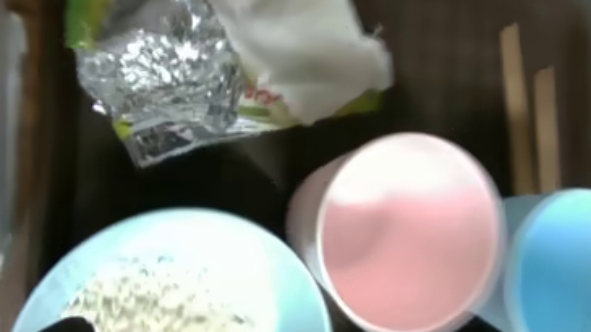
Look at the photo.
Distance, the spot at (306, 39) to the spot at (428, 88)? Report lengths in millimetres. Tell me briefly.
Somewhere around 84 millimetres.
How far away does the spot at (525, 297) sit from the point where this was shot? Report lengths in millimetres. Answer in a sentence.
Its depth is about 260 millimetres.
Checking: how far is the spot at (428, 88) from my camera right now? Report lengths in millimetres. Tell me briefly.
Around 289 millimetres.
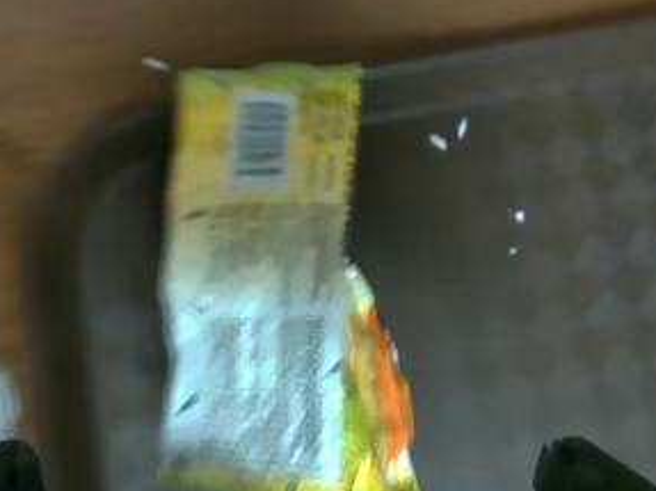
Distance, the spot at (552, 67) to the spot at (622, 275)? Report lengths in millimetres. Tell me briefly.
Somewhere around 72 millimetres.
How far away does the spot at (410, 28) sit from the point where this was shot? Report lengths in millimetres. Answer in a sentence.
Its depth is about 253 millimetres.
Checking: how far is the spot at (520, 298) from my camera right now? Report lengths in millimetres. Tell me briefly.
Around 236 millimetres.
